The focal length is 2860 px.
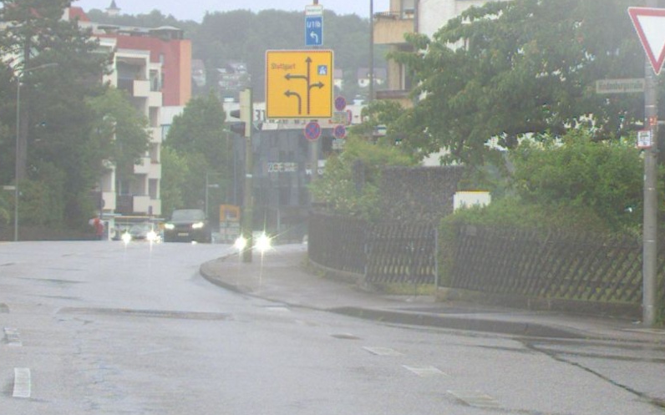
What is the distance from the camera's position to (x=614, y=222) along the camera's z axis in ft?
118

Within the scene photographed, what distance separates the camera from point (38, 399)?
19.8 meters

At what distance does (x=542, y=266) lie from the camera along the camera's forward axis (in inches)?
1344

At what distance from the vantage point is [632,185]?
36097 millimetres

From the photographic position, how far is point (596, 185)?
119 ft

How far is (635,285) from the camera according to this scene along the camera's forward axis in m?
32.4
